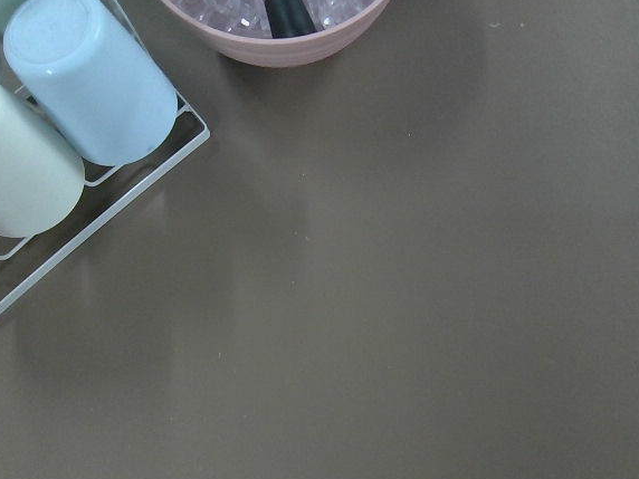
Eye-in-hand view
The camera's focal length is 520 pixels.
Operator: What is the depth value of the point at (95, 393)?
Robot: about 38.6 centimetres
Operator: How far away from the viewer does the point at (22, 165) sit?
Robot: about 28.5 centimetres
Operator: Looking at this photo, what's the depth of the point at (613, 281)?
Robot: about 40.4 centimetres
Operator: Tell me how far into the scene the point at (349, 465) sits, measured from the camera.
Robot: about 37.8 centimetres
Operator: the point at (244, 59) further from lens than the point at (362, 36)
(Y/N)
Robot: N
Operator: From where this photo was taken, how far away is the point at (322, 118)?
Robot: about 42.7 centimetres
